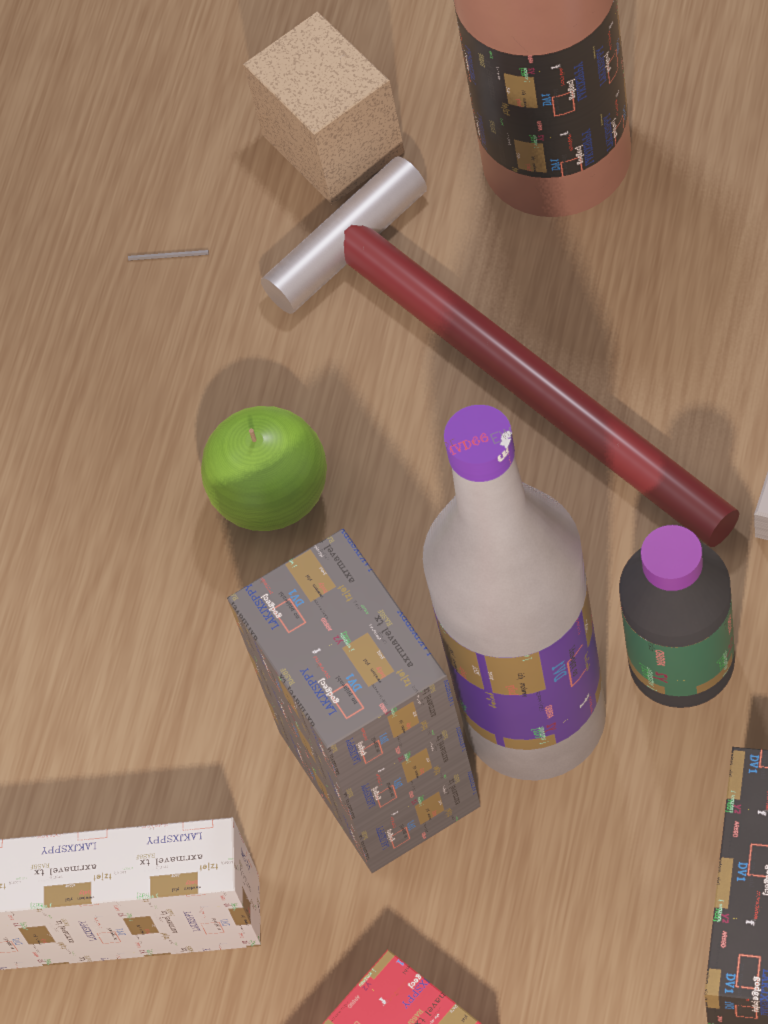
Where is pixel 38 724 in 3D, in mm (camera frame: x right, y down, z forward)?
(-188, 115, 1619)

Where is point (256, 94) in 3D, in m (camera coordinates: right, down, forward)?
(-0.074, -0.244, 1.740)

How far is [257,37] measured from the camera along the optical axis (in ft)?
5.978

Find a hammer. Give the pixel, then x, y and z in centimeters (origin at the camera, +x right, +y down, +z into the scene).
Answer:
[486, 344], at (5.7, -9.4, 166.8)

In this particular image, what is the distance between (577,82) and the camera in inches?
64.01

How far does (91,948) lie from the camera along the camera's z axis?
5.029 ft

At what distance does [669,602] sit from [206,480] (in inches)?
11.12

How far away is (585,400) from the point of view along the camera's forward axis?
1644mm

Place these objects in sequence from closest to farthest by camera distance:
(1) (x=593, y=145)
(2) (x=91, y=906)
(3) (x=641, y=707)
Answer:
(2) (x=91, y=906) → (3) (x=641, y=707) → (1) (x=593, y=145)

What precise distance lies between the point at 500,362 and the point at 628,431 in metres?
0.085

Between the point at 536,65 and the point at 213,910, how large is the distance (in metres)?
0.483

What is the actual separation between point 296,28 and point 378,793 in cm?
49.1

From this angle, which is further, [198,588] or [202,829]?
[198,588]

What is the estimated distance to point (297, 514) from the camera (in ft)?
5.335

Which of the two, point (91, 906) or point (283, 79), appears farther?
point (283, 79)

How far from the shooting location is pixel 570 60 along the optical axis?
1607 mm

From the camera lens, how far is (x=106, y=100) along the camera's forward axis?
5.952ft

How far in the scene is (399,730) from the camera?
1.439 metres
